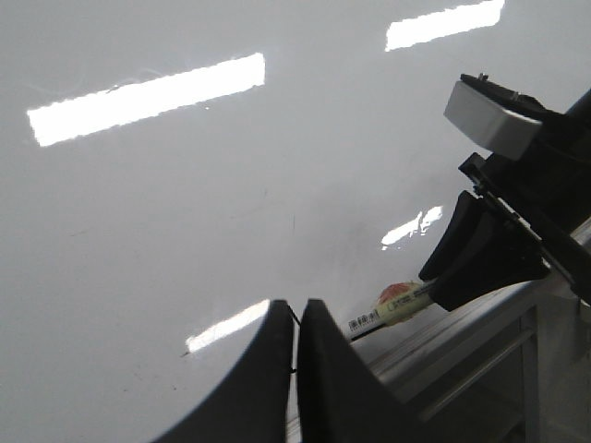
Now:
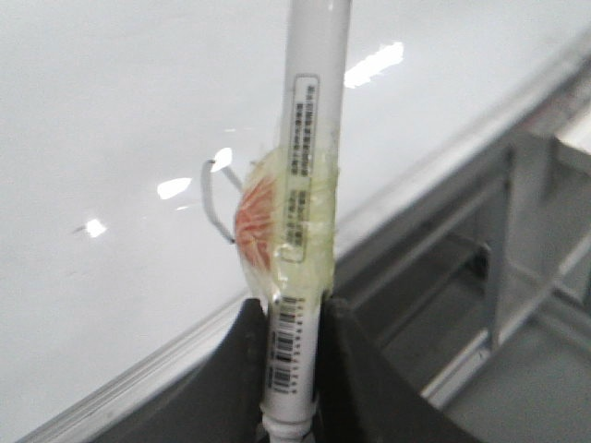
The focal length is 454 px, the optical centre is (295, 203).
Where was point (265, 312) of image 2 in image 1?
on the gripper
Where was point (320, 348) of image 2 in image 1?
on the gripper
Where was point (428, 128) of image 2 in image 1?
hidden
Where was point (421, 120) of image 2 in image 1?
hidden
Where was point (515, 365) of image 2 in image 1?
out of view
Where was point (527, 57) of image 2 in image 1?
hidden
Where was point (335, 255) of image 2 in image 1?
hidden
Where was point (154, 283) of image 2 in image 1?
hidden
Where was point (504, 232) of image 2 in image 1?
[540, 389]
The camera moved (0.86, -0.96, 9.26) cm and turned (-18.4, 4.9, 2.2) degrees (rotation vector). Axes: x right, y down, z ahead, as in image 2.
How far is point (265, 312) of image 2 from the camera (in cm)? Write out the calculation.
Match in image 1: it moves with the camera, so can't triangulate
Estimated depth ≈ 10.2 cm
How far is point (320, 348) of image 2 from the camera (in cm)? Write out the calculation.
Match in image 1: it moves with the camera, so can't triangulate
Estimated depth ≈ 10.3 cm
